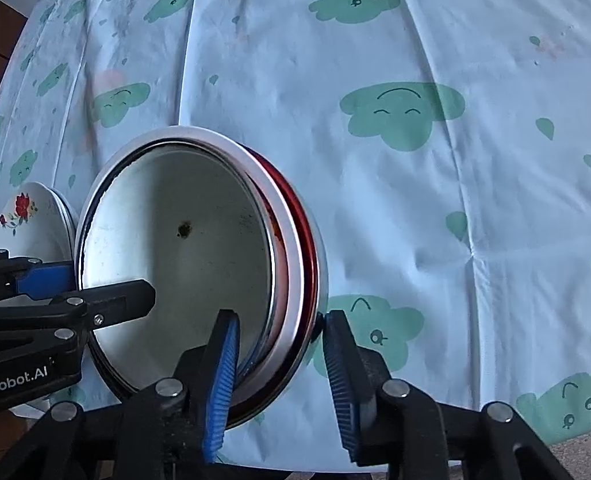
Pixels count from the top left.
Query: is the surface at (50, 255) behind the surface at (426, 189) depth-wise
Answer yes or no.
Result: yes
Query: is the surface at (86, 327) behind the surface at (177, 280) depth-wise
Answer yes or no.
Result: no
Query: Distance of the surface at (183, 308) from the lens in cm? No need to be exact. Just the number.
Result: 17
Query: Looking at this photo, what's the depth of the surface at (292, 459) in cm? No need to be exact. Just the number.
Result: 17
Query: Estimate the camera's range to the surface at (102, 242). (Unit: cm) No need to be exact. Just the number.
Result: 16
